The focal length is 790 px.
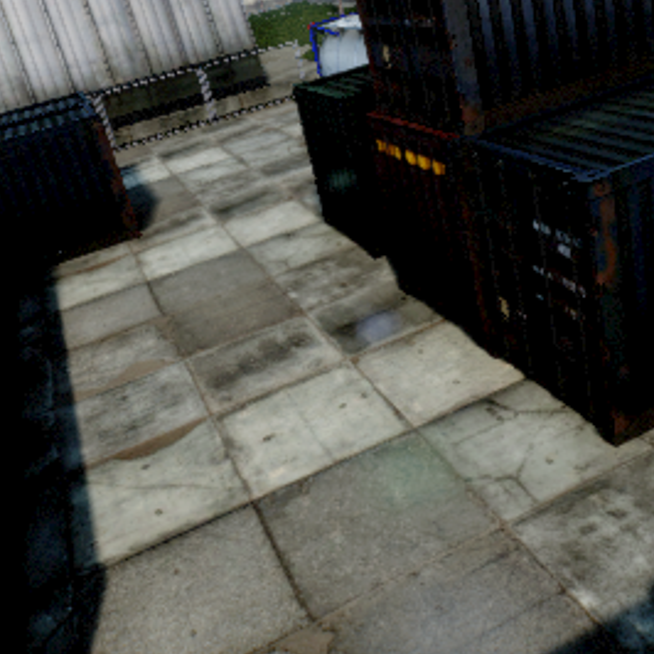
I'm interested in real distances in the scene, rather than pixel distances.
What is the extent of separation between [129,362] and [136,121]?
63.4ft

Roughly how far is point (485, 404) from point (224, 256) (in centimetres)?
804

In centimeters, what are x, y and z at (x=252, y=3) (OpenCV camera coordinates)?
(-727, -3193, 7460)

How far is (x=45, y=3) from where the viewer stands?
28.1 meters

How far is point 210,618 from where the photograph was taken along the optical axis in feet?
25.5

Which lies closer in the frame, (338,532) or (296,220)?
(338,532)

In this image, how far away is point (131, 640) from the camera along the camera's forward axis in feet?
25.5

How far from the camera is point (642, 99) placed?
947 cm

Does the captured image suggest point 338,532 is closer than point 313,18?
Yes

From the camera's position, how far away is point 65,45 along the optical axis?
28.5m

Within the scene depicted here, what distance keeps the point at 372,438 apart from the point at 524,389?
1.98 metres

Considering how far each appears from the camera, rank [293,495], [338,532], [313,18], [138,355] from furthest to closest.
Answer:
[313,18] > [138,355] > [293,495] > [338,532]

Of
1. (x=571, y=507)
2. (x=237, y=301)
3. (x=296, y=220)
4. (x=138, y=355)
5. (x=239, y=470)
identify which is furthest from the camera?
(x=296, y=220)

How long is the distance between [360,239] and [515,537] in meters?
8.03

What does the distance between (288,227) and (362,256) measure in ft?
9.53

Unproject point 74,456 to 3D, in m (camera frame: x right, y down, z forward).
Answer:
(-3.32, 1.65, 10.85)

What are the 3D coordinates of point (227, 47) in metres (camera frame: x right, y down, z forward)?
(-3.89, -11.10, 30.22)

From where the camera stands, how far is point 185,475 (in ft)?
32.3

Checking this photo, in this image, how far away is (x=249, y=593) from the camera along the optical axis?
793 centimetres

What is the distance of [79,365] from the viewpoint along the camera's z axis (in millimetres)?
13264

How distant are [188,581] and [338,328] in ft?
16.4

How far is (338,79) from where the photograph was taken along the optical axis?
15222 mm

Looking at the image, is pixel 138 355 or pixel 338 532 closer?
pixel 338 532
